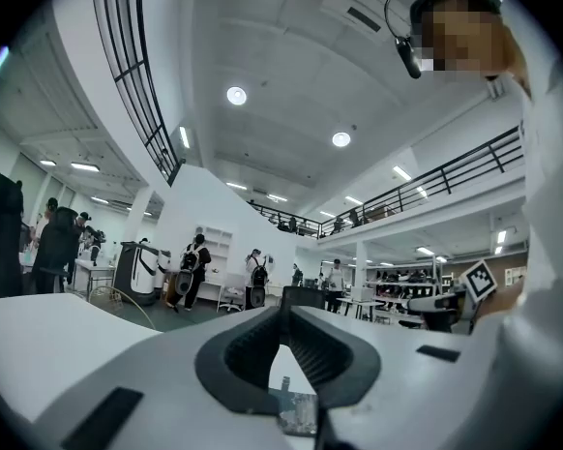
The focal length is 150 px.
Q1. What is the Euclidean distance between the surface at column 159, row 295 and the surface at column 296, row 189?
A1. About 7.66 m apart.

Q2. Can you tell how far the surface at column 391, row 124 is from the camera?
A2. I'd estimate 3.59 m.

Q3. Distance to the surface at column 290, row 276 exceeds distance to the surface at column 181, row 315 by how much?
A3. That's about 2.17 m.

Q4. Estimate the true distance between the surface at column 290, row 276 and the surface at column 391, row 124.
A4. That's roughly 5.94 m.

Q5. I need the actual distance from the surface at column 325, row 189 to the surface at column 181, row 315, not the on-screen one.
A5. It's about 7.36 m.

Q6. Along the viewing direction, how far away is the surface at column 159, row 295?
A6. The camera is 2.40 m from the surface at column 159, row 295.

